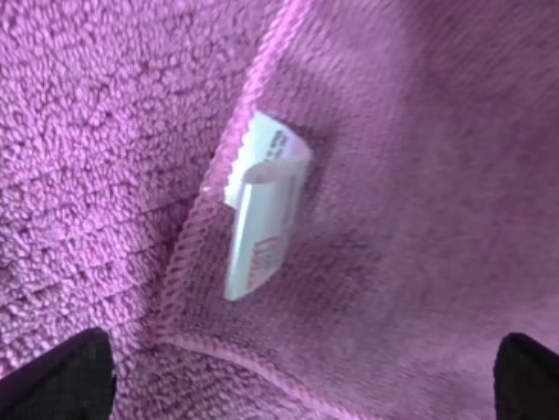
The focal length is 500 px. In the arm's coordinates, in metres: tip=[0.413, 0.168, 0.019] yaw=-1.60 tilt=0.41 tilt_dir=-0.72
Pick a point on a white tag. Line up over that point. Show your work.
White tag: at (275, 153)
Going straight down, the gripper lands at: (268, 318)
Error right in the picture ≈ 0.001 m
Error up in the picture ≈ 0.041 m
Picture right, in the arm's axes = (cos(yaw), sin(yaw)) = (cos(-1.60), sin(-1.60)) = (-0.029, -1.000)
Picture up, in the arm's axes = (-sin(yaw), cos(yaw)) = (1.000, -0.029)
Move = error right · picture right + error up · picture up = 0.001 · (-0.029, -1.000) + 0.041 · (1.000, -0.029) = (0.041, -0.002) m
New position = tip + move = (0.413, 0.168) + (0.041, -0.002) = (0.454, 0.166) m
Distance to move = √(0.041² + (-0.002)²) = 0.041 m
Lined up to begin with (within 0.02 m)? 0.041 ≥ 0.02, so no
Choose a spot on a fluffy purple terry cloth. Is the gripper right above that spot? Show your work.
Fluffy purple terry cloth: at (51, 54)
Going straight down, the gripper lands at: (268, 318)
Error right in the picture ≈ -0.045 m
Error up in the picture ≈ 0.062 m
Picture right, in the arm's axes = (cos(yaw), sin(yaw)) = (cos(-1.60), sin(-1.60)) = (-0.029, -1.000)
Picture up, in the arm's axes = (-sin(yaw), cos(yaw)) = (1.000, -0.029)
Move = error right · picture right + error up · picture up = -0.045 · (-0.029, -1.000) + 0.062 · (1.000, -0.029) = (0.063, 0.043) m
New position = tip + move = (0.413, 0.168) + (0.063, 0.043) = (0.476, 0.211) m
Distance to move = √(0.063² + 0.043²) = 0.076 m
Lined up (within 0.02 m)? 0.076 ≥ 0.02, so no
